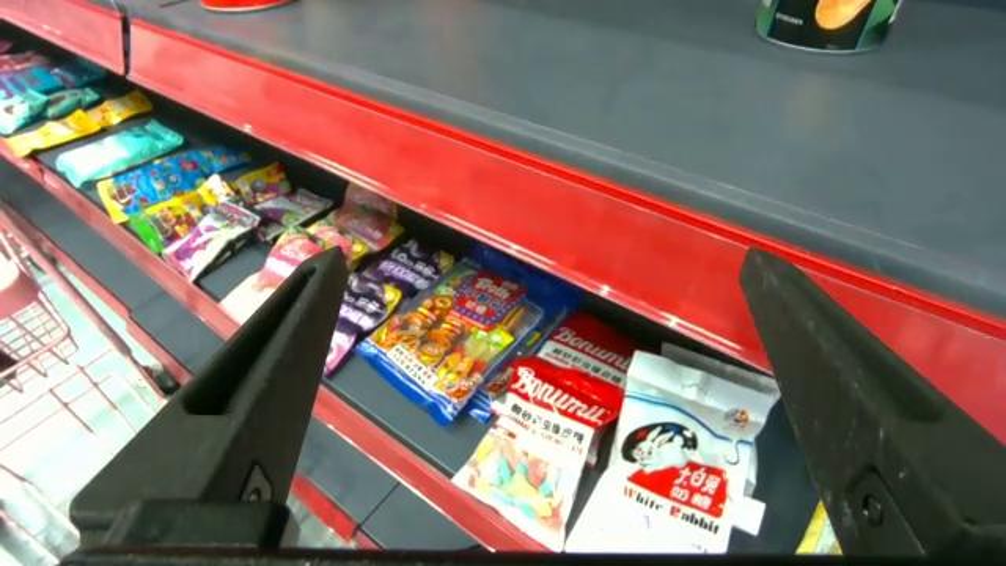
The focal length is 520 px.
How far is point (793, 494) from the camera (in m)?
0.520
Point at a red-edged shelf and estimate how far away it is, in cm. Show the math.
Pixel: (472, 150)
Edges: (554, 273), (588, 176)
Size in the image = √((588 - 554)² + (273 - 176)²) = 103 px
Real size ≈ 3.9 cm
Distance = focal length · real size / size in the image = 520 · 3.9 / 103 = 19.7 cm
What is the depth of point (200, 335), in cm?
120.9
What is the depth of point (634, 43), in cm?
28.5
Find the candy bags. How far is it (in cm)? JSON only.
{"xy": [448, 323], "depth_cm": 65.4}
